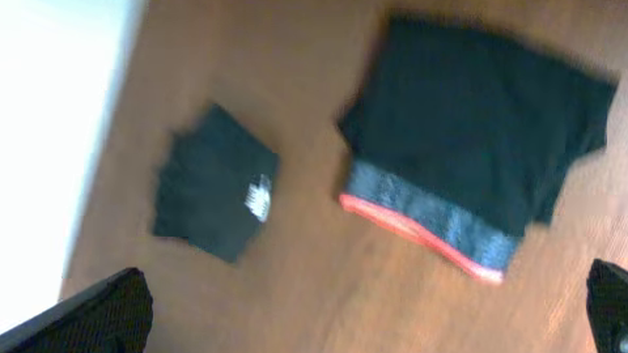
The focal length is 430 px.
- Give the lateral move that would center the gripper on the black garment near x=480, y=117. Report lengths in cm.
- Best guess: 11.7 cm to the right.
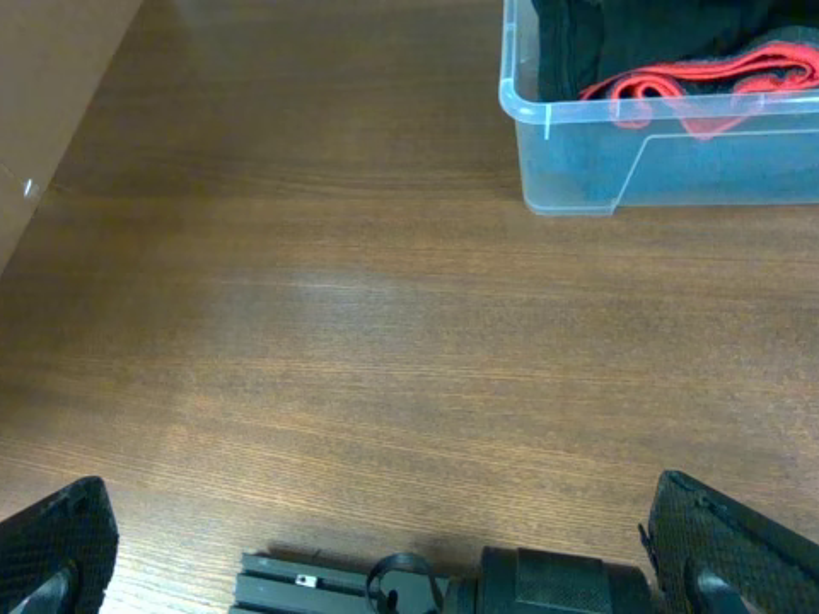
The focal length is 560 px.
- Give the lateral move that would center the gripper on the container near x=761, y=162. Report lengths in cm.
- Best guess: 26.4 cm to the right.
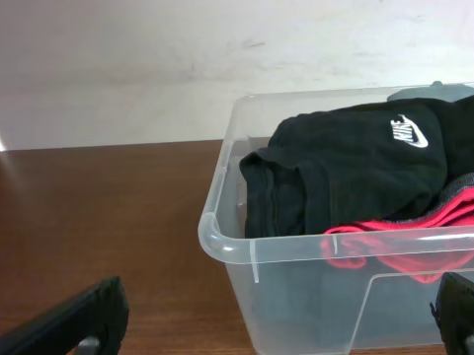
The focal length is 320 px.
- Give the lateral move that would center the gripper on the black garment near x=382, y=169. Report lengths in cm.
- Best guess: 6.8 cm to the right.
